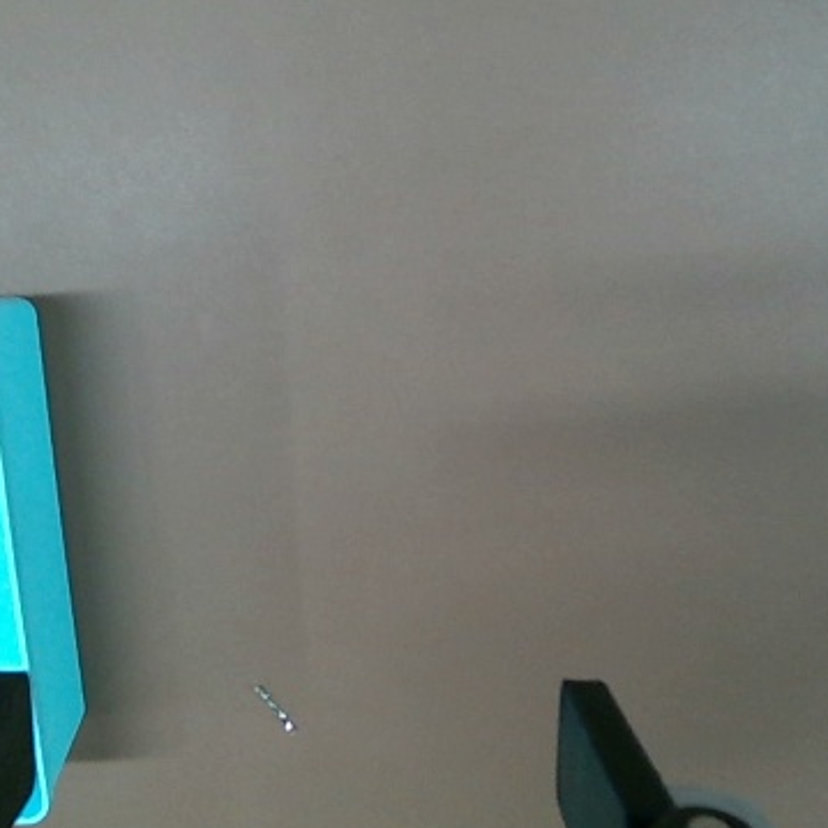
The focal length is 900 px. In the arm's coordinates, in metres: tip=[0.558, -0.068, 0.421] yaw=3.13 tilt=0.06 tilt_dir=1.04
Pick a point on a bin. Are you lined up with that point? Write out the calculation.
Bin: at (38, 499)
Spot straight below the gripper: (358, 394)
Gap right in the picture ≈ -0.203 m
Gap up in the picture ≈ -0.057 m
Picture right, in the arm's axes = (cos(yaw), sin(yaw)) = (cos(3.13), sin(3.13)) = (-1.000, 0.012)
Picture up, in the arm's axes = (-sin(yaw), cos(yaw)) = (-0.012, -1.000)
Move = gap right × picture right + gap up × picture up = -0.203 × (-1.000, 0.012) + (-0.057) × (-0.012, -1.000) = (0.204, 0.055) m
Target = tip + move = (0.558, -0.068) + (0.204, 0.055) = (0.762, -0.013) m
Length of the move = √(0.204² + 0.055²) = 0.211 m
Lined up (within 0.02 m)? 0.211 ≥ 0.02, so no
